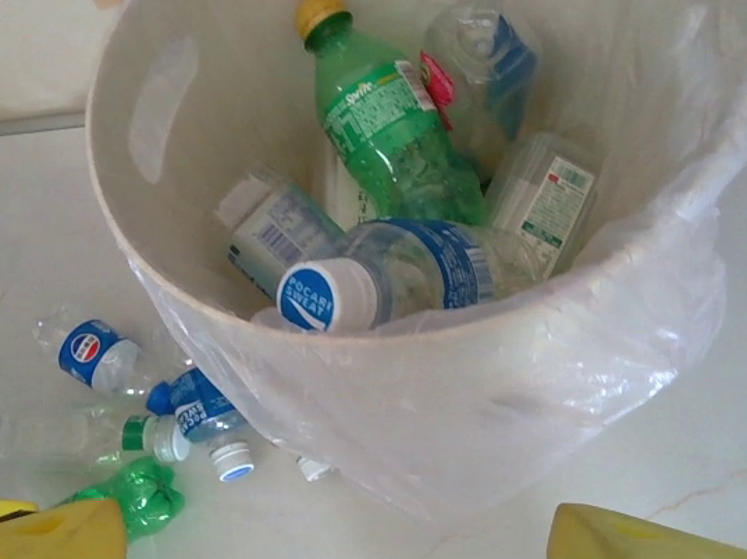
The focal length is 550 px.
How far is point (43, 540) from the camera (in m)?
0.07
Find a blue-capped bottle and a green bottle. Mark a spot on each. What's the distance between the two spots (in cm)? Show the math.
Blue-capped bottle: at (395, 270), depth: about 20.2 cm
Green bottle: at (380, 118), depth: about 29.1 cm
Gap in the image plane: about 9.1 cm
Depth gap = 29.1 - 20.2 = 8.9 cm
Total distance = sqrt(gap in the image plane^2 + depth gap^2) = sqrt(9.1^2 + 8.9^2) = 12.7 cm
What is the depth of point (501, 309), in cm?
16.4
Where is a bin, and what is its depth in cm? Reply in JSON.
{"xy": [441, 410], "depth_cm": 17.8}
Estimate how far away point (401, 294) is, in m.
0.20
